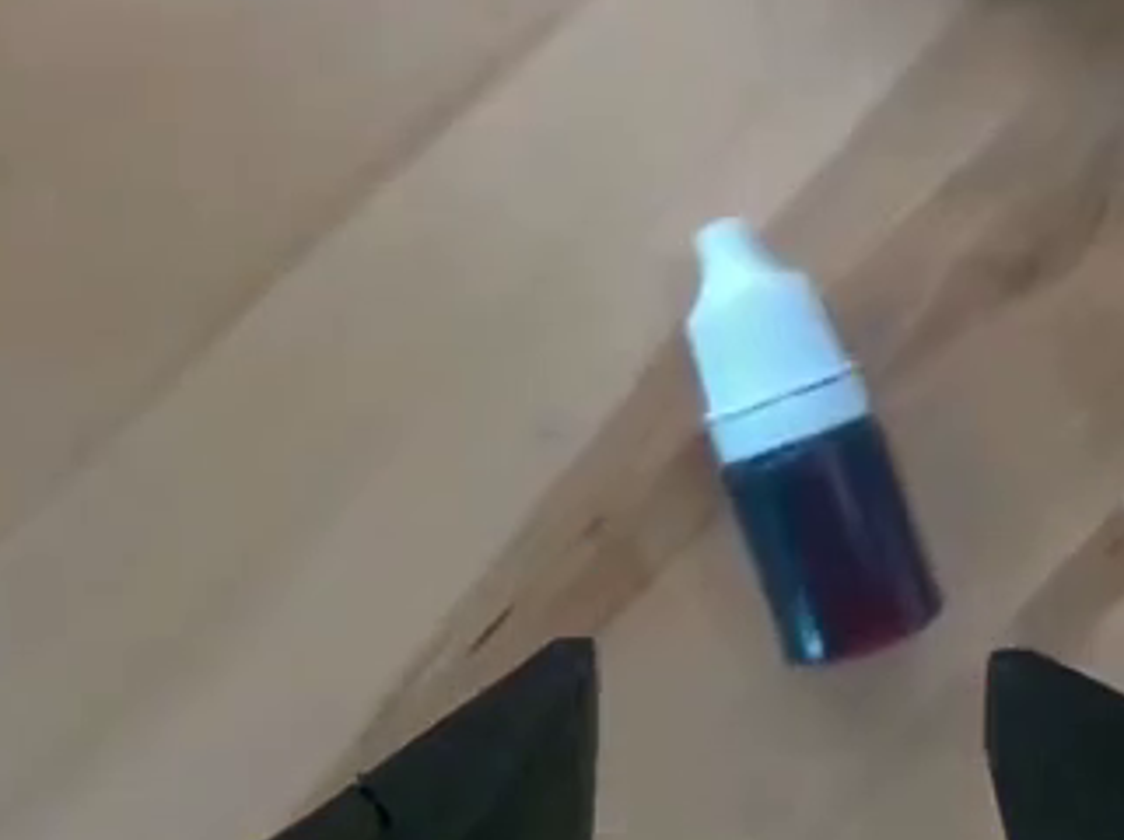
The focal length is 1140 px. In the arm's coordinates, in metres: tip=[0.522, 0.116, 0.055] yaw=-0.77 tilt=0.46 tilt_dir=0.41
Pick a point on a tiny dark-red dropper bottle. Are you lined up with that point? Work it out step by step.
Tiny dark-red dropper bottle: at (807, 460)
Spot straight below the gripper: (737, 669)
Gap right in the image ~ 0.004 m
Gap up in the image ~ 0.023 m
Image right, in the arm's axes = (cos(yaw), sin(yaw)) = (cos(-0.77), sin(-0.77)) = (0.718, -0.696)
Image up, in the arm's axes = (-sin(yaw), cos(yaw)) = (0.696, 0.718)
Move = gap right * image right + gap up * image up = 0.004 * (0.718, -0.696) + 0.023 * (0.696, 0.718) = (0.019, 0.014) m
New position = tip + move = (0.522, 0.116) + (0.019, 0.014) = (0.541, 0.130) m
Length of the move = sqrt(0.019**2 + 0.014**2) = 0.024 m
Lined up (within 0.02 m)? 0.024 >= 0.02, so no
